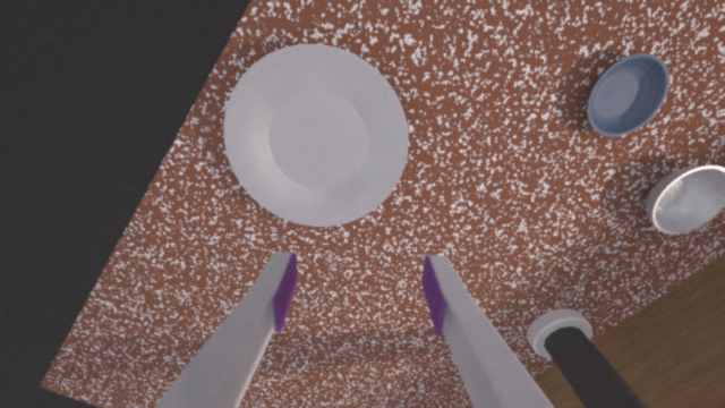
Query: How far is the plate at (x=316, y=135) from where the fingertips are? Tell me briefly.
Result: About 0.207 metres straight-line.
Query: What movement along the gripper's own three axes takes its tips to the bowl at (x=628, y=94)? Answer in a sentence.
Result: It needs 0.281 metres to the right, 0.069 metres up and 0.212 metres forward.
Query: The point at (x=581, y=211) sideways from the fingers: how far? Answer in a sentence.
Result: My estimate is 0.280 metres to the right.
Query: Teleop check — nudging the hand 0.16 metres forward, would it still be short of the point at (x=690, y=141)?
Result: Yes.
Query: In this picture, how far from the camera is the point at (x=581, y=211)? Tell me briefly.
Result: 0.374 metres or so.
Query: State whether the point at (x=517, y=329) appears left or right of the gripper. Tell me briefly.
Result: Right, judging by the image.
